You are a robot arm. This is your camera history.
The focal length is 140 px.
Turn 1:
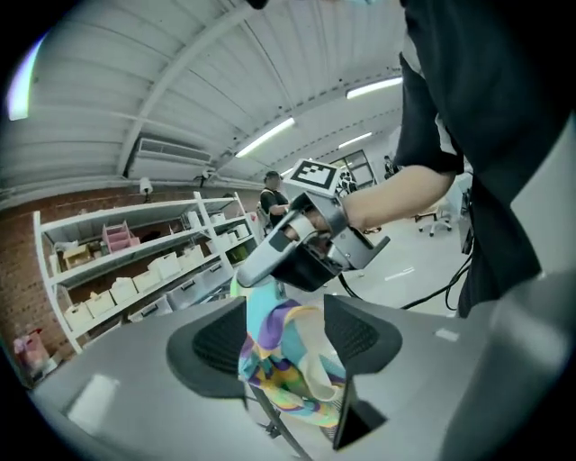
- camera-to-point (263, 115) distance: 193.3 cm
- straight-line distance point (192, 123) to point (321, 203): 239.4 cm
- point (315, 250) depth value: 16.6 cm
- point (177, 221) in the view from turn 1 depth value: 193.6 cm
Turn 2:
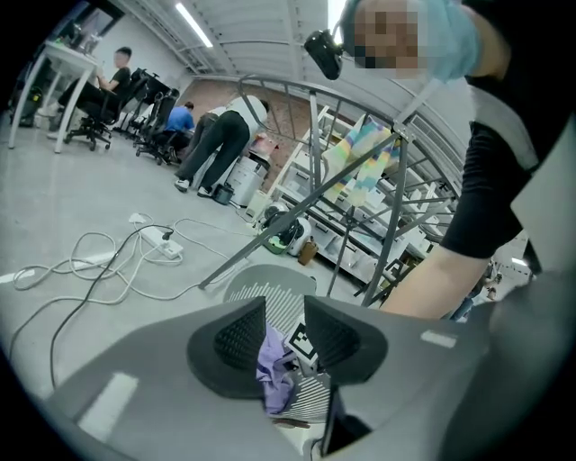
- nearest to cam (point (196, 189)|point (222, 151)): Point (222, 151)
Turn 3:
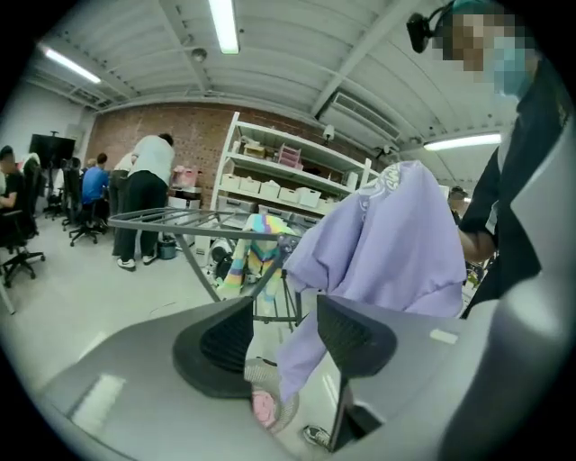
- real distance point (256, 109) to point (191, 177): 160.2 cm
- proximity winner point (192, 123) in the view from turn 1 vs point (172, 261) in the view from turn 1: Point (172, 261) in the view from turn 1
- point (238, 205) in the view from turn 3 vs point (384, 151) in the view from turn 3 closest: Point (238, 205) in the view from turn 3
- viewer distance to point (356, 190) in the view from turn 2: 40.9 cm
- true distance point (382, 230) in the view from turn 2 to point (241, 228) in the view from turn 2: 169.9 cm
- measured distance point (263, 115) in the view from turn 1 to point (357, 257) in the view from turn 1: 274.1 cm
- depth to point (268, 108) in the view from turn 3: 181.7 cm
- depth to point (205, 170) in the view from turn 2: 160.4 cm
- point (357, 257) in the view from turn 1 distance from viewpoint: 14.8 cm
